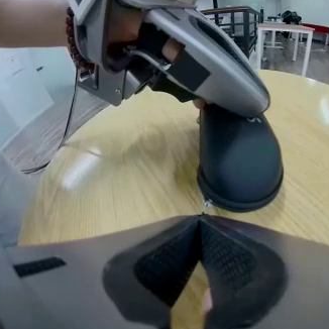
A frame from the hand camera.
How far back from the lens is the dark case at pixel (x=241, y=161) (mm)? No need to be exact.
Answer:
109
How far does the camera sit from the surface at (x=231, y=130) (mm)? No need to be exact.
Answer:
114
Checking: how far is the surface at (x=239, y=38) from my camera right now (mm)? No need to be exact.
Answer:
1545
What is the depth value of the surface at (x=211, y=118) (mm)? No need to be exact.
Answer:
128
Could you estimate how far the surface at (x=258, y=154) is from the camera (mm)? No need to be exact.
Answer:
106
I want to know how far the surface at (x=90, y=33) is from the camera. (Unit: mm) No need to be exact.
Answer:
95
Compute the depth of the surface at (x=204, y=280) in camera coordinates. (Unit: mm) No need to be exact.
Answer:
98
